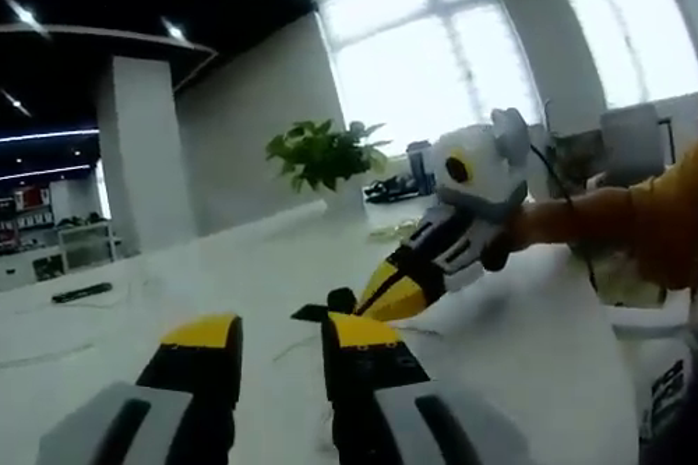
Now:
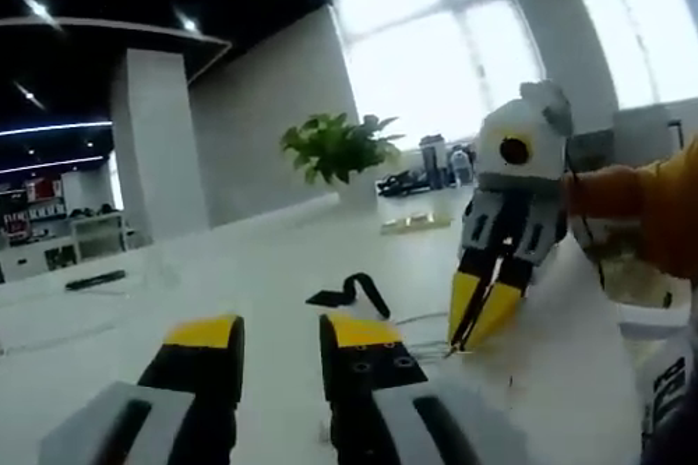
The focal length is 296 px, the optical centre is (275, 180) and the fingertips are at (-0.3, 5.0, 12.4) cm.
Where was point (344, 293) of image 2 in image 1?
[327, 307]
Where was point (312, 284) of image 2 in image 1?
[298, 295]
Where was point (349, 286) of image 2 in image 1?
[336, 299]
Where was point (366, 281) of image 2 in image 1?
[349, 295]
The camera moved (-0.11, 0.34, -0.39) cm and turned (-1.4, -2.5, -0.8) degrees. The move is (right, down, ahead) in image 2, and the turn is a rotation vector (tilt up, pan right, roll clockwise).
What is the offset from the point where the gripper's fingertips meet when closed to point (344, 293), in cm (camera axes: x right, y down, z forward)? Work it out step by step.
In image 1: (327, 307)
Lens distortion: small
Corrected for the turn = (327, 307) rotated by (1.4, 2.5, 0.8) degrees = (338, 300)
Disparity in y = 300 - 293 = 7 px, too small to triangulate
Estimated depth ~ 29.5 cm
Right of the camera ~ 7.3 cm
Down from the camera ~ 12.1 cm
From the fingertips = (right, down, depth) - fingertips = (7.3, 12.1, 29.5) - (-0.3, 5.0, 12.4) = (7.6, 7.1, 17.1) cm
If I closed now, would that point be between the fingertips? no
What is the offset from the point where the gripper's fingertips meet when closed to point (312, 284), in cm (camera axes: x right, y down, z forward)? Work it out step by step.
In image 1: (298, 295)
Lens distortion: small
Corrected for the turn = (298, 295) rotated by (1.4, 2.5, 0.8) degrees = (309, 288)
Disparity in y = 288 - 284 = 4 px, too small to triangulate
Estimated depth ~ 36.7 cm
Right of the camera ~ 4.7 cm
Down from the camera ~ 13.4 cm
From the fingertips = (right, down, depth) - fingertips = (4.7, 13.4, 36.7) - (-0.3, 5.0, 12.4) = (5.0, 8.4, 24.3) cm
If I closed now, would that point be between the fingertips? no
